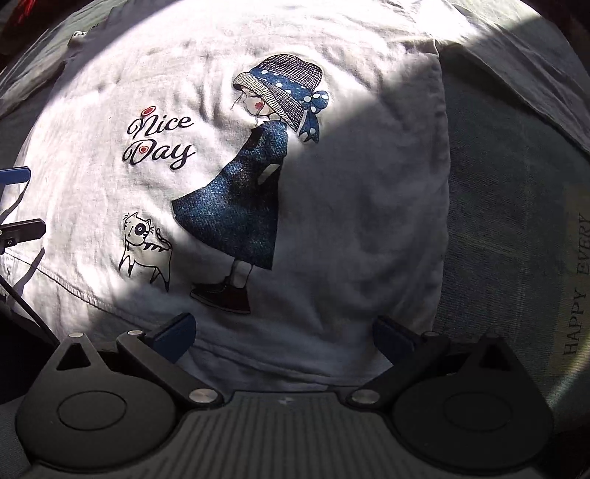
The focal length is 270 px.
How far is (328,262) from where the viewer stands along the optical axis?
152mm

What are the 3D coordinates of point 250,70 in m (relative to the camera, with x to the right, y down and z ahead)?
(-0.027, -0.139, 0.172)

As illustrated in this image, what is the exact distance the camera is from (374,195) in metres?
0.15

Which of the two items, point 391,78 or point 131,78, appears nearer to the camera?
point 391,78

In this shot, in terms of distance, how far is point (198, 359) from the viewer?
0.15m

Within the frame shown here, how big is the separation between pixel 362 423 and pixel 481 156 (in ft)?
0.63

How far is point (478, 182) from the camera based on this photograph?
14.9 cm

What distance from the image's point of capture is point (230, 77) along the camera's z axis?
0.17 metres

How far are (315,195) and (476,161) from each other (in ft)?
0.40

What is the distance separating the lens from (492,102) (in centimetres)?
15.4

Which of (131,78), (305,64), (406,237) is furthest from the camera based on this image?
(131,78)

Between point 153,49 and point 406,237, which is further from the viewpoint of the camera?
point 153,49

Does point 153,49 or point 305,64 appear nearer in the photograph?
point 305,64

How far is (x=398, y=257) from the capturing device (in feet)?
0.48

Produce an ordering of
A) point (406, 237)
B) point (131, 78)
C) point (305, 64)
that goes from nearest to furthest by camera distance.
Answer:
point (406, 237), point (305, 64), point (131, 78)

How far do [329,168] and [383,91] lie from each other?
0.248ft

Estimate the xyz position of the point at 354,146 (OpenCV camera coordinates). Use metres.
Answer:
(0.042, -0.067, 0.158)

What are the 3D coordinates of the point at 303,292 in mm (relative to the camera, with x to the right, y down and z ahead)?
(10, 21, 152)

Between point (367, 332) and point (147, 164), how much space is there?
183 mm

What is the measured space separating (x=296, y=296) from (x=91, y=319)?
0.15 metres

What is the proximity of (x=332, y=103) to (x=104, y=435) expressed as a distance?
19.7cm

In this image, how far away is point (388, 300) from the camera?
145 millimetres

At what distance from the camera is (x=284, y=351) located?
5.87 inches
